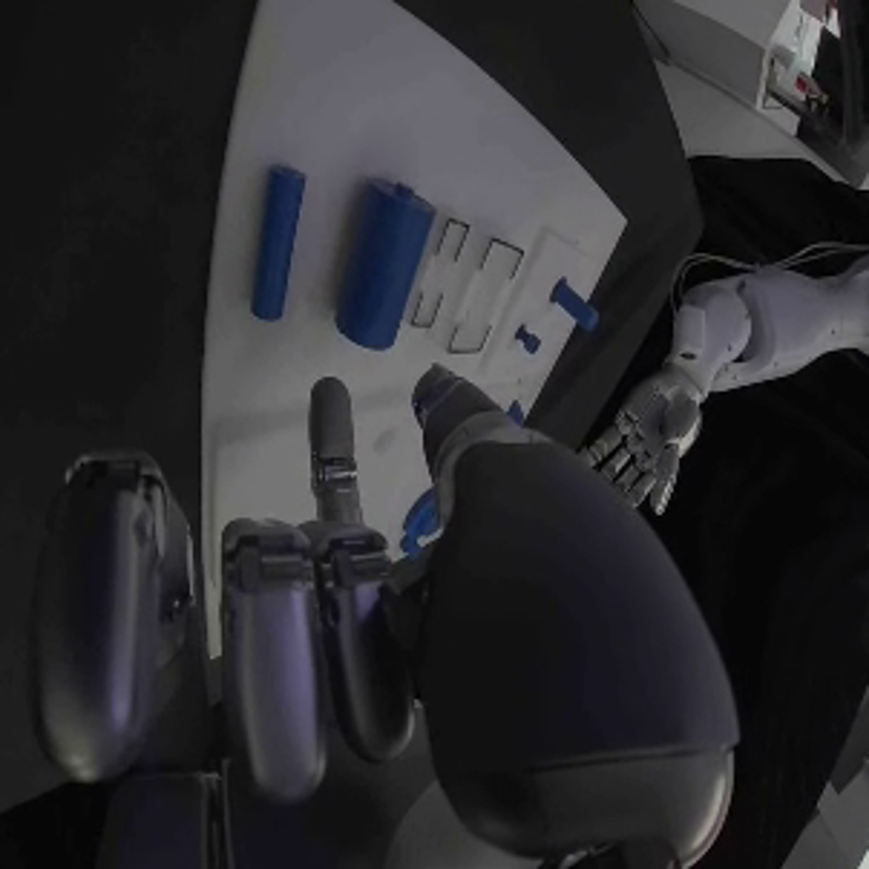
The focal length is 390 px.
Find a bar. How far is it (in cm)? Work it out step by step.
Pixel: (274, 237)
Endpoints: (264, 317), (288, 167)
Apparent span = sqrt((288 - 264)^2 + (317 - 167)^2) = 152 px
True span ≈ 5.1 cm
Distance = focal length * true span / apparent span = 390 * 5.1 / 152 = 13.1 cm
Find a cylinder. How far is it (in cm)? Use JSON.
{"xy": [384, 263], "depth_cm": 16.1}
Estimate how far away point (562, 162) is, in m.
0.229
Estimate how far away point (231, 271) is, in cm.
14.2
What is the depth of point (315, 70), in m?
0.112
